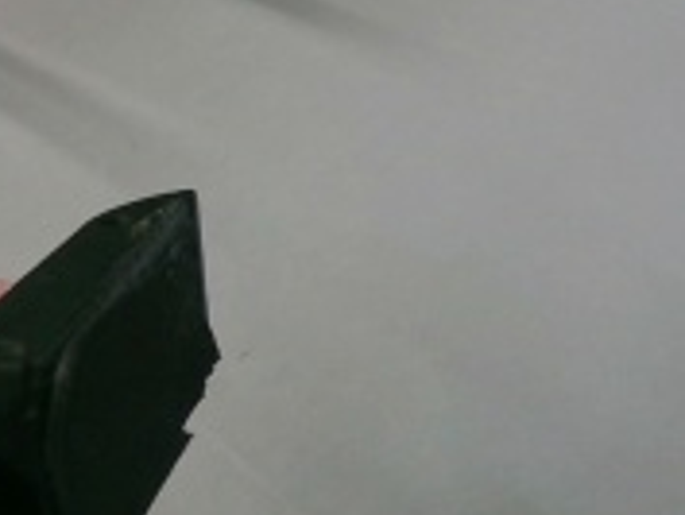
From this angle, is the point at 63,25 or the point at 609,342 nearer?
the point at 609,342

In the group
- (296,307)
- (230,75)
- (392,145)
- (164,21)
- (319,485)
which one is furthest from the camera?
(164,21)

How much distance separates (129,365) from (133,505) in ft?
0.042

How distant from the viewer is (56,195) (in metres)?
0.206

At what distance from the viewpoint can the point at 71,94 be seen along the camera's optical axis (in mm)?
229

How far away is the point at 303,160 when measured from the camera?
200 millimetres

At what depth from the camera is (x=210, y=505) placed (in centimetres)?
15.1

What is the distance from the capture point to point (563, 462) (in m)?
0.144

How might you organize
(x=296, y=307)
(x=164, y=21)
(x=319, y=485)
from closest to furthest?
(x=319, y=485) → (x=296, y=307) → (x=164, y=21)

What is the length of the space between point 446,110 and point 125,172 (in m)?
0.078

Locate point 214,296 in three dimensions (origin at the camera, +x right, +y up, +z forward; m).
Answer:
(-0.025, -0.008, 0.179)

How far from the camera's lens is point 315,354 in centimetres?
16.7

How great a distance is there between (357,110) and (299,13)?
0.153ft

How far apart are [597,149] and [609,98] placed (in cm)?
1.8

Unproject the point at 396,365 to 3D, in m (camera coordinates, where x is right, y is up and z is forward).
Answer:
(0.011, -0.020, 0.162)

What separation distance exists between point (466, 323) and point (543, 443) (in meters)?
0.029

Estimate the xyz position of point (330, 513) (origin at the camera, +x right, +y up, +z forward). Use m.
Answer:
(-0.001, -0.043, 0.147)

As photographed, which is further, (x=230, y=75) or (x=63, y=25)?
(x=63, y=25)

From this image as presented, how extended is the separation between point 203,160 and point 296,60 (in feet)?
0.135

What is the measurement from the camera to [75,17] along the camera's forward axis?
0.252 m

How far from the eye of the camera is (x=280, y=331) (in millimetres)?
172

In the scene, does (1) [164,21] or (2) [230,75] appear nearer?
(2) [230,75]

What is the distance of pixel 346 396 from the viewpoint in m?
0.160
